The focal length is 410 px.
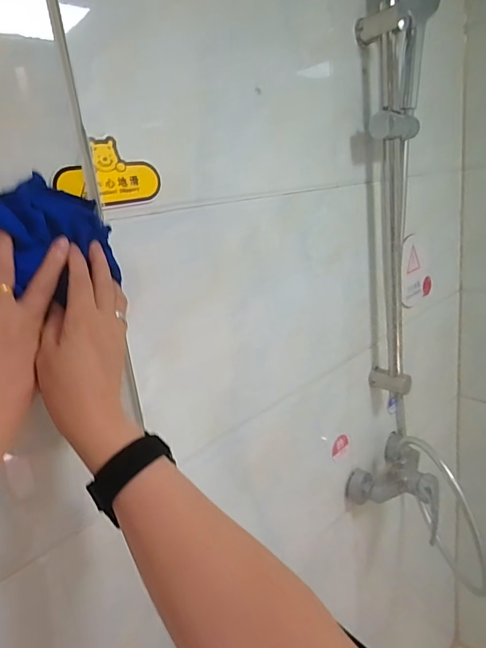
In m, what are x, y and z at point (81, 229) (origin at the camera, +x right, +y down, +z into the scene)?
(-0.141, -0.083, 0.354)

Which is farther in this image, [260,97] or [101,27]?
[260,97]

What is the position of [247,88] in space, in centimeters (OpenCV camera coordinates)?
(0.6, -28.9, 49.2)

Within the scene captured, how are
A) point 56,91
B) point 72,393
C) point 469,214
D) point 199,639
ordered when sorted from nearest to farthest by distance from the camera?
point 199,639, point 72,393, point 56,91, point 469,214

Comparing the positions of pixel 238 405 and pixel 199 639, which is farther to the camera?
pixel 238 405

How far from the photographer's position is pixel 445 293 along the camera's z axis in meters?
1.043

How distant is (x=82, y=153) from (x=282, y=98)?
291 millimetres

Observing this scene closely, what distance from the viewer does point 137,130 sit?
436 millimetres

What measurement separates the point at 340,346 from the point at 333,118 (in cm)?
36.9

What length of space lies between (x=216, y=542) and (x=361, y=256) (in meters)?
0.559

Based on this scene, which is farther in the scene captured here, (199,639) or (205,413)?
(205,413)

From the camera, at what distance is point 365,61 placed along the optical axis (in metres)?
0.649

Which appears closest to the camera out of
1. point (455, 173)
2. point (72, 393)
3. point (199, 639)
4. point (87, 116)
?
point (199, 639)

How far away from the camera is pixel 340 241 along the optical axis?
2.195 ft

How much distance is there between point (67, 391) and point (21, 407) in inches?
1.45

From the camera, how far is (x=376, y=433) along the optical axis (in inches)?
33.80

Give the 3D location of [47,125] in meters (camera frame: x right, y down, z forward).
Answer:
(-0.173, -0.176, 0.354)

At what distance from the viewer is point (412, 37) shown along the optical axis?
2.026 ft

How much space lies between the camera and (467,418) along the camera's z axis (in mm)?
1133

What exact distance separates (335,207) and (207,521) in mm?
498

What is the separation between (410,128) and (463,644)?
57.58 inches

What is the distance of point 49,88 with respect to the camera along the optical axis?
1.139 ft

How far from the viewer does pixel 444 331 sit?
1099 mm
